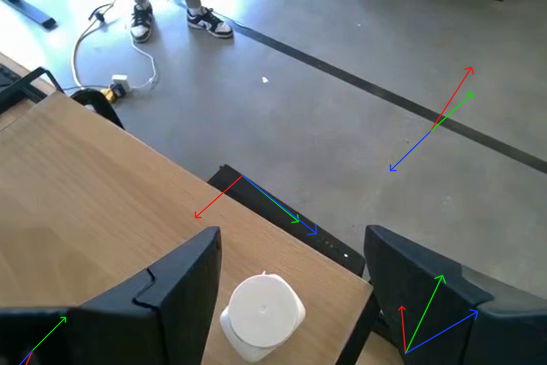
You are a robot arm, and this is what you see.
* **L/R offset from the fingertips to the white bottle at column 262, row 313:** left: 1.3 centimetres
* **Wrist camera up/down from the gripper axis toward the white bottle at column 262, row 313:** down
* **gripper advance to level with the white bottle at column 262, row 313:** 4.8 centimetres
